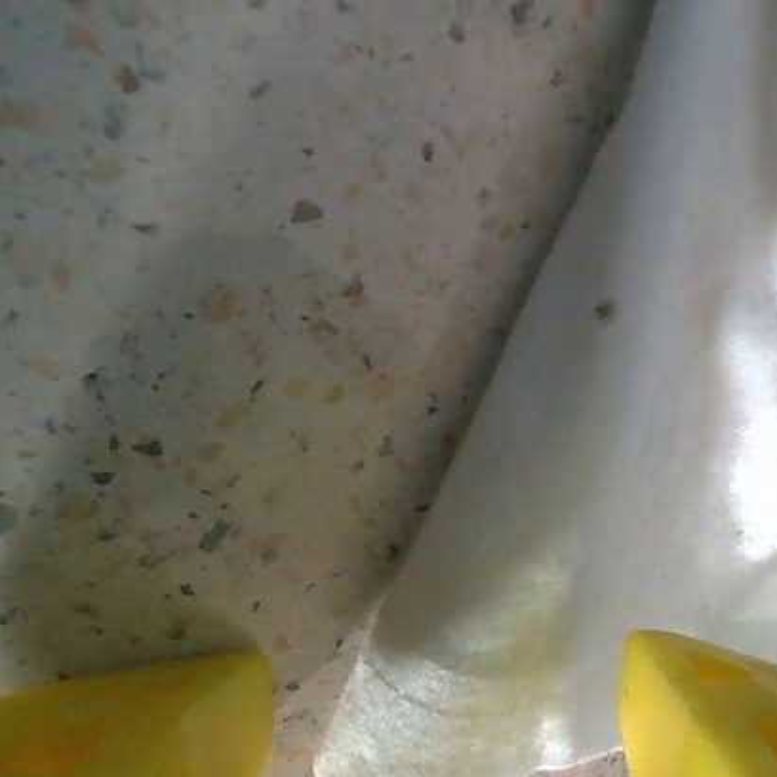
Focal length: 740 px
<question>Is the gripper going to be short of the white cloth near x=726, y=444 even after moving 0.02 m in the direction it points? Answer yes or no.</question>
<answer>Yes.</answer>
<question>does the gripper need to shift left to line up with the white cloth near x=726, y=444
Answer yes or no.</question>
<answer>No.</answer>
